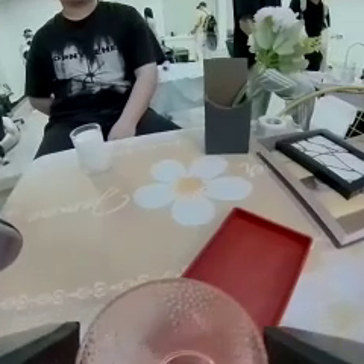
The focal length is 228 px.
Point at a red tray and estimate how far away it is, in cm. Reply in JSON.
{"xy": [247, 261], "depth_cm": 24.1}
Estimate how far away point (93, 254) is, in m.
0.27
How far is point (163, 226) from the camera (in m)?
0.30
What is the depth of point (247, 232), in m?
0.27
